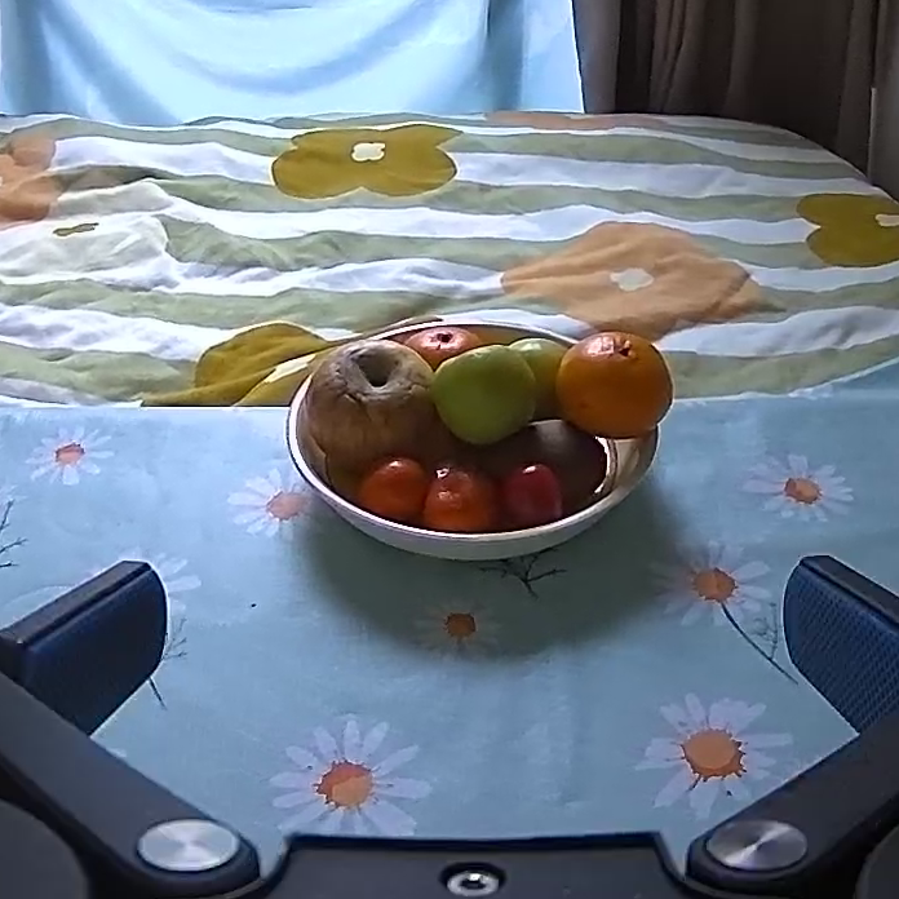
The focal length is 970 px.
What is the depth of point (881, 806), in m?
0.063
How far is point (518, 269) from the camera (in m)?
1.133
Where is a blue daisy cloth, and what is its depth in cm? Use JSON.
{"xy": [341, 682], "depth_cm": 41.3}
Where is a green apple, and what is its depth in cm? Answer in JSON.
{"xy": [485, 395], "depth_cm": 48.6}
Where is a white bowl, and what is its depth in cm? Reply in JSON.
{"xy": [628, 460], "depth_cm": 50.7}
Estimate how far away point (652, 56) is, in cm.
170.8
